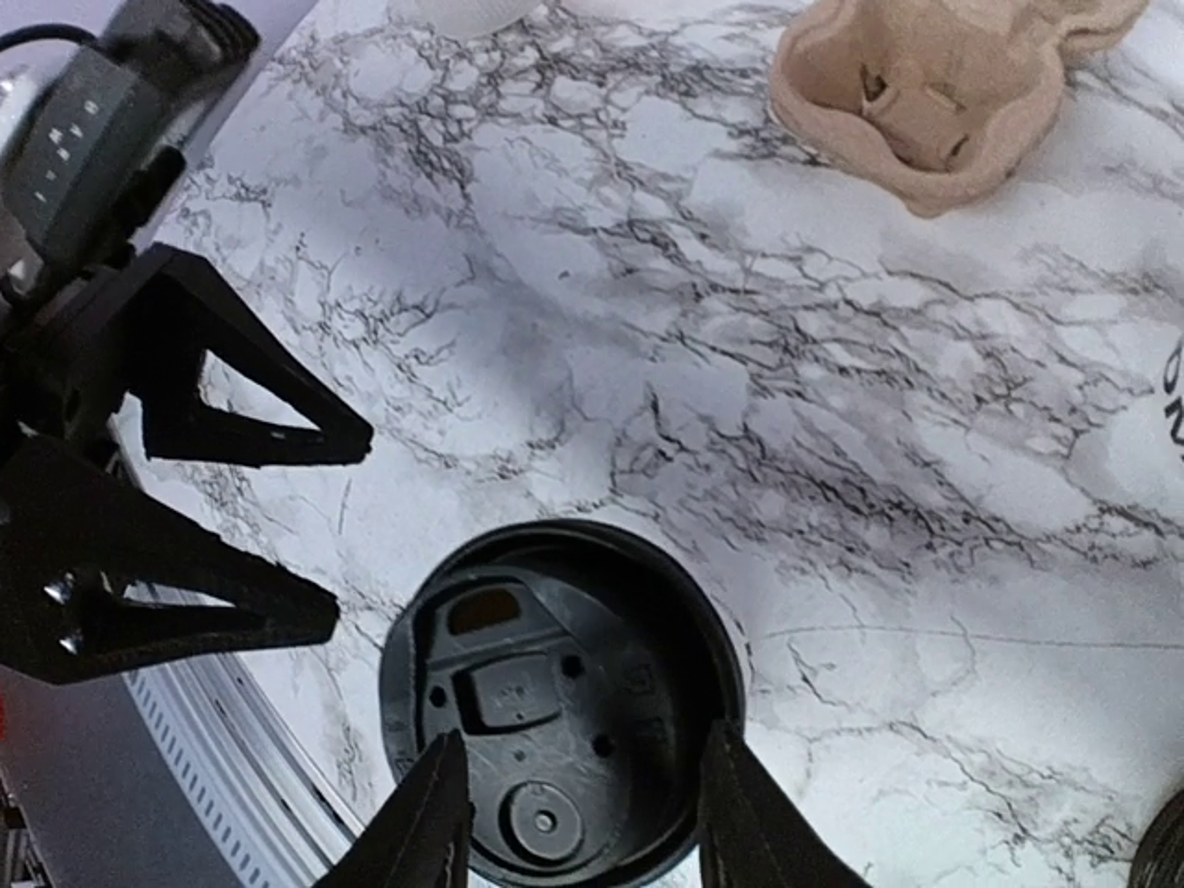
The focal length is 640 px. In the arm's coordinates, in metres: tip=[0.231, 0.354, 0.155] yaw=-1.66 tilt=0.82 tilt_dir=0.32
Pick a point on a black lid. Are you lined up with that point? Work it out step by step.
Black lid: pixel (561, 642)
Where the gripper would land if lowered straight down: (626, 739)
Error right in the picture ≈ -0.013 m
Error up in the picture ≈ 0.019 m
Picture right, in the arm's axes = (cos(yaw), sin(yaw)) = (cos(-1.66), sin(-1.66)) = (-0.089, -0.996)
Picture up, in the arm's axes = (-sin(yaw), cos(yaw)) = (0.996, -0.089)
Move = error right * picture right + error up * picture up = -0.013 * (-0.089, -0.996) + 0.019 * (0.996, -0.089) = (0.020, 0.011) m
Target = tip + move = (0.231, 0.354) + (0.020, 0.011) = (0.251, 0.365) m
Length of the move = sqrt(0.020^2 + 0.011^2) = 0.023 m
Lined up (within 0.02 m)? 0.023 >= 0.02, so no
